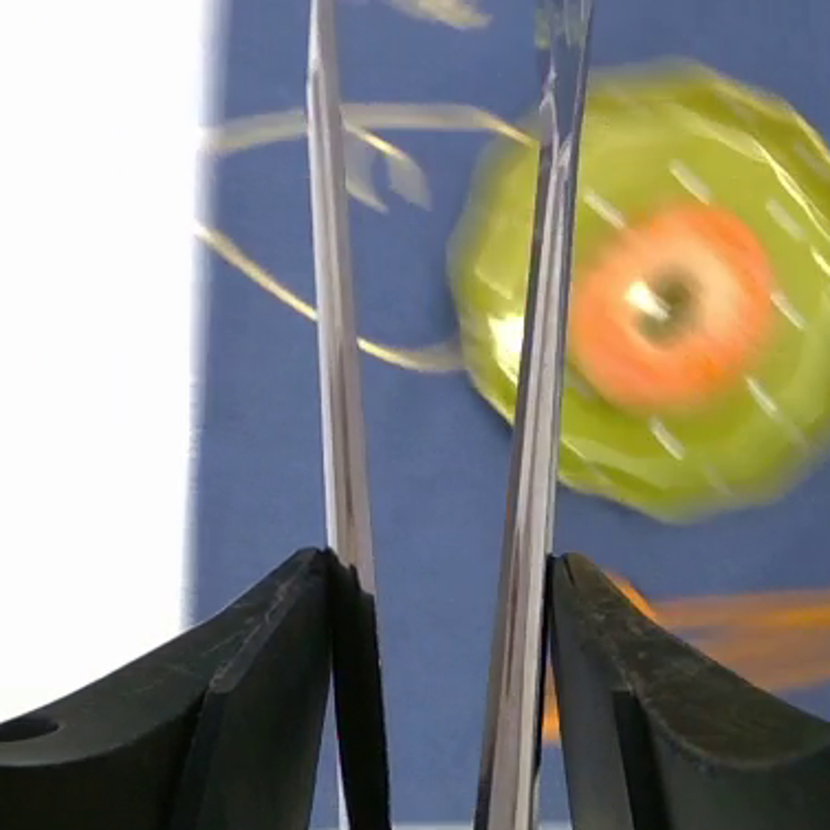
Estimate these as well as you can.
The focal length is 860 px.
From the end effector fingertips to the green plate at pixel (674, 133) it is 0.311 m.
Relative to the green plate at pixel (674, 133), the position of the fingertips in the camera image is lower.
